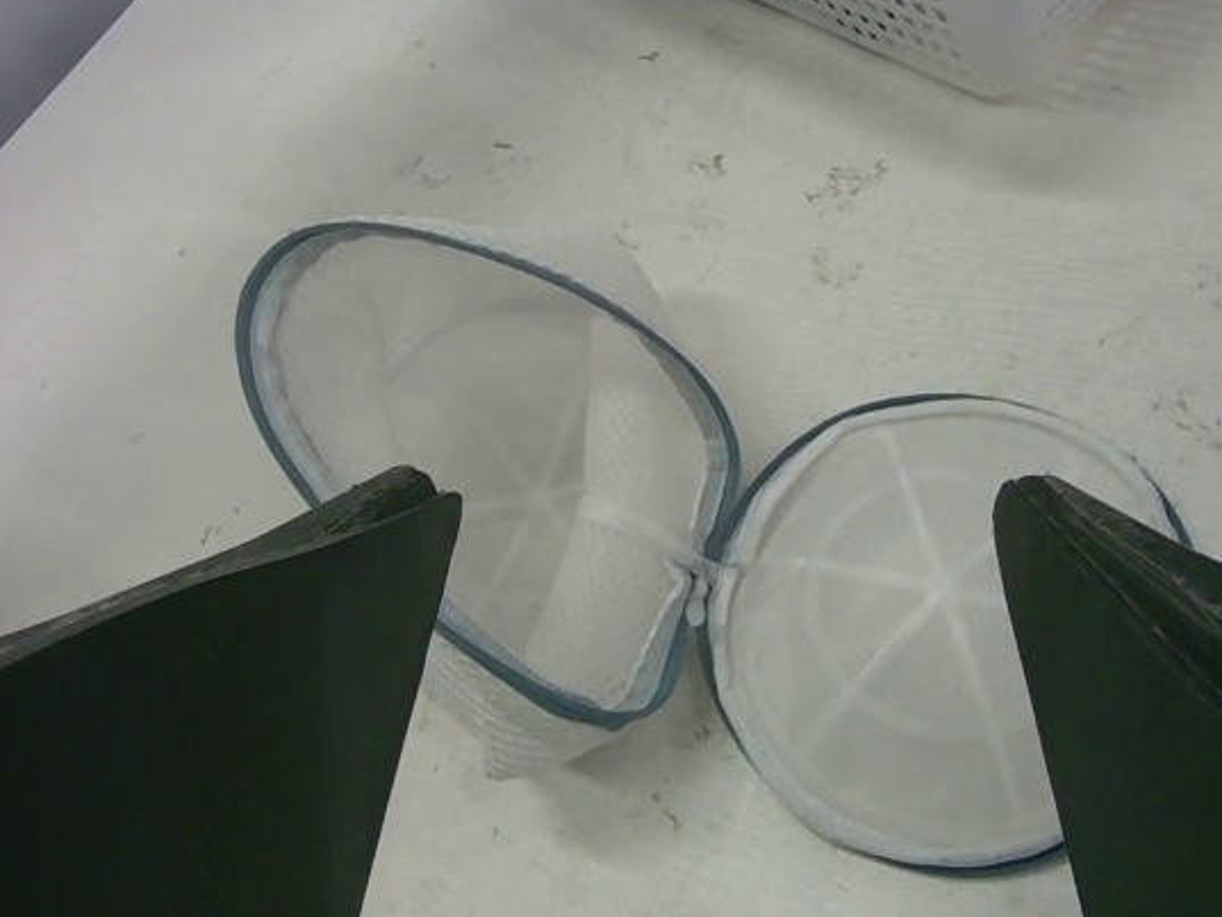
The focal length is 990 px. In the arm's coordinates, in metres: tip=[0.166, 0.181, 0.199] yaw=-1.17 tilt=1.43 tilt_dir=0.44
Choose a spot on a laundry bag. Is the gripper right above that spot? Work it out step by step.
Laundry bag: pixel (453, 349)
Going straight down, the gripper lands at: (886, 744)
Error right in the picture ≈ -0.153 m
Error up in the picture ≈ 0.146 m
Picture right, in the arm's axes = (cos(yaw), sin(yaw)) = (cos(-1.17), sin(-1.17)) = (0.390, -0.921)
Picture up, in the arm's axes = (-sin(yaw), cos(yaw)) = (0.921, 0.390)
Move = error right × picture right + error up × picture up = -0.153 × (0.390, -0.921) + 0.146 × (0.921, 0.390) = (0.075, 0.198) m
Goal = tip + move = (0.166, 0.181) + (0.075, 0.198) = (0.241, 0.379) m
Distance to move = √(0.075² + 0.198²) = 0.212 m
Lined up (within 0.02 m)? 0.212 ≥ 0.02, so no
